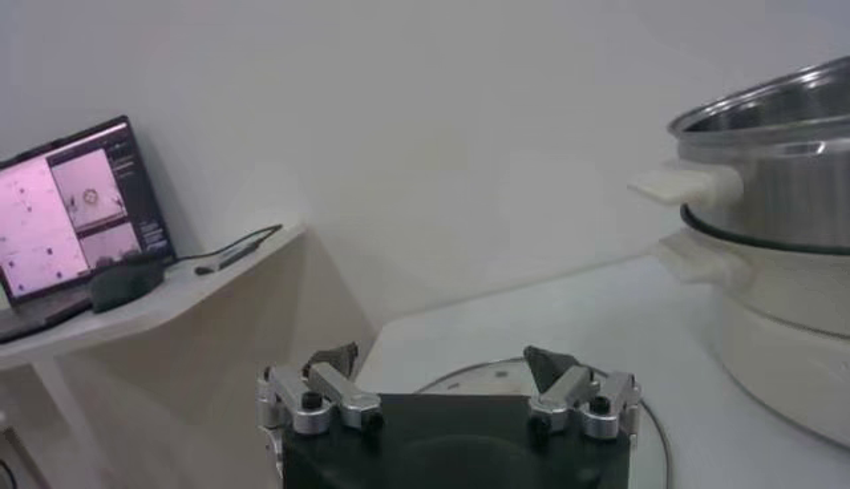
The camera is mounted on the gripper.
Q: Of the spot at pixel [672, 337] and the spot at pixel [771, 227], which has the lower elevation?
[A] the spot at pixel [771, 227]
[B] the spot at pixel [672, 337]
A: B
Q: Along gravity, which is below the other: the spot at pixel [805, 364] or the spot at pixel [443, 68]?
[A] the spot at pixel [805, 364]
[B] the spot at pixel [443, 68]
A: A
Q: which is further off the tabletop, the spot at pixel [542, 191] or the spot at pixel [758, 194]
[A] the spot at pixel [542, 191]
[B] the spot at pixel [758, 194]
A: B
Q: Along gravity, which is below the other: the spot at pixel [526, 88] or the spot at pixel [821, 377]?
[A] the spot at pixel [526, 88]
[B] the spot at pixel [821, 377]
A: B
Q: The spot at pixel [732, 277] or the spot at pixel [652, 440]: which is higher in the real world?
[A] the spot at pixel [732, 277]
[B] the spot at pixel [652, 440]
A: A
